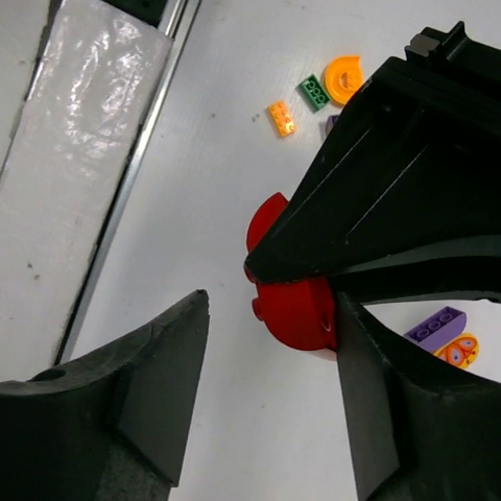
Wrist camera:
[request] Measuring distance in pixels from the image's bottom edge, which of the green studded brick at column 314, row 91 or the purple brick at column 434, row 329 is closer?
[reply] the purple brick
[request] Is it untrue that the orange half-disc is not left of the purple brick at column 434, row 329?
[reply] yes
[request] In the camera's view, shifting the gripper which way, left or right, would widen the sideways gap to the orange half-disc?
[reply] left
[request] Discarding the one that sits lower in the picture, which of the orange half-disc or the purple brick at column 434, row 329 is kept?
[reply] the orange half-disc
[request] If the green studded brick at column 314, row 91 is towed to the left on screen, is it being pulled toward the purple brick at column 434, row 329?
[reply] no
